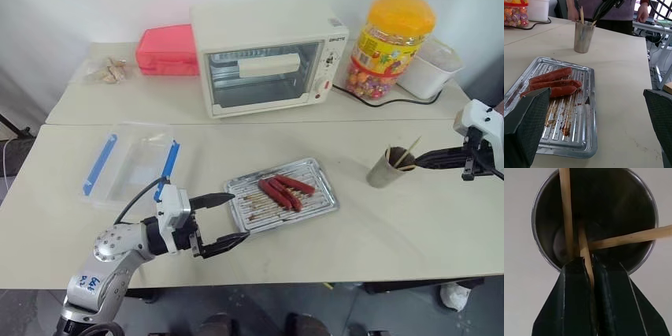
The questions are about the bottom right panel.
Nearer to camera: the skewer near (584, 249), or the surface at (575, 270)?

The surface at (575, 270)

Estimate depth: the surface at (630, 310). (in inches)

Roughly 2.6 inches

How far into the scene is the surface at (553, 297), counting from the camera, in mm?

Roughly 71 millimetres

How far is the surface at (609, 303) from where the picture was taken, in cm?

Roughly 6.8 centimetres

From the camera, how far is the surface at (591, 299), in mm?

Roughly 70 millimetres

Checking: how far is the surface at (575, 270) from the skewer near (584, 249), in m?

Roughly 0.028 metres

